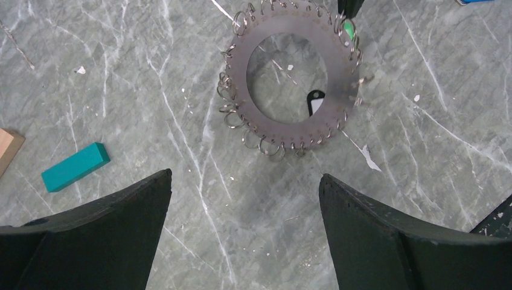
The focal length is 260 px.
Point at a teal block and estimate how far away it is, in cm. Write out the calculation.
Pixel: (89, 158)
Opposite edges: (45, 184), (105, 150)
Size in pixels = √((105 − 45)² + (184 − 150)²) = 69 px
Physical size ≈ 7.9 cm
Depth = focal length × physical size / size in pixels = 260 × 7.9 / 69 = 29.8 cm
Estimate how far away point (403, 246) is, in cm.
6.5
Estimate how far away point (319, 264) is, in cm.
27.4
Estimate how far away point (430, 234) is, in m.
0.067
